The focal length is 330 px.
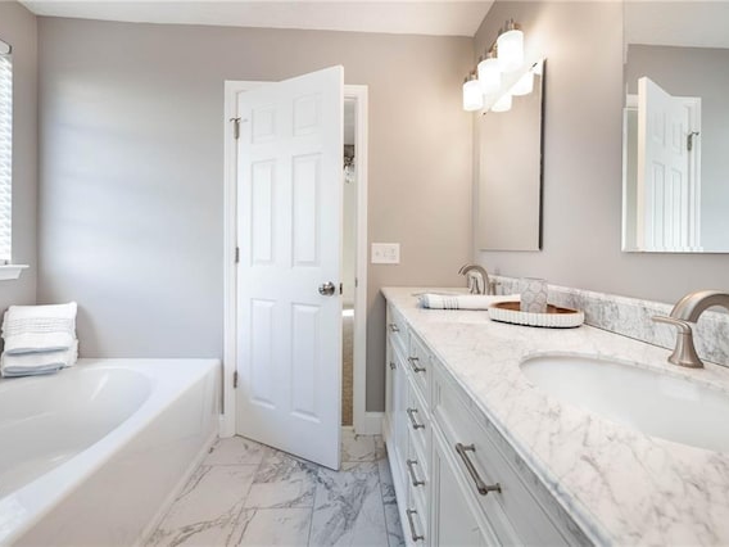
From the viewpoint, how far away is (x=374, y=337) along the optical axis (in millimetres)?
2043

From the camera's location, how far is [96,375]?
184cm

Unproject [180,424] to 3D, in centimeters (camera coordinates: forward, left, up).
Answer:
(157, 87, -71)

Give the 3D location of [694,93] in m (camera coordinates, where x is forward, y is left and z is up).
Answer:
(0.74, -0.74, 0.40)

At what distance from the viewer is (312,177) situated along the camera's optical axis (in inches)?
68.2

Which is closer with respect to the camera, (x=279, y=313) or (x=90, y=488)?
(x=90, y=488)

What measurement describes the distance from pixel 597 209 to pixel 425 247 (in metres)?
1.05

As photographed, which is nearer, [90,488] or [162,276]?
[90,488]

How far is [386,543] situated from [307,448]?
638mm

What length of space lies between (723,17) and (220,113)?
211cm

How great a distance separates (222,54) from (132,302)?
5.18ft

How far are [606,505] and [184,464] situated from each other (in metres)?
1.82

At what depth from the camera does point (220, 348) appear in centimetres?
202

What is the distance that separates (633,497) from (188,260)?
2.17 meters

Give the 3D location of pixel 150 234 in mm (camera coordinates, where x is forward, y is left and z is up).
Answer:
(1991, 1279, 235)

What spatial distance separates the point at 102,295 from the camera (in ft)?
6.54

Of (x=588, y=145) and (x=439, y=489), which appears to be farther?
(x=588, y=145)

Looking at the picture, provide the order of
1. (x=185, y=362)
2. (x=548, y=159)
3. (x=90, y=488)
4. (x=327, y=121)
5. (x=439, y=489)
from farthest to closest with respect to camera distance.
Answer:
(x=185, y=362) > (x=327, y=121) > (x=548, y=159) > (x=90, y=488) > (x=439, y=489)

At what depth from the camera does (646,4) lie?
2.87ft

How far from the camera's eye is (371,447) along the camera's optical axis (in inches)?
74.0

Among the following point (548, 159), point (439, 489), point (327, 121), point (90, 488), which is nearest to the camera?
point (439, 489)

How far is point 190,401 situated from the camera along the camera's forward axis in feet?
5.49

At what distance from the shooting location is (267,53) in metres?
1.99
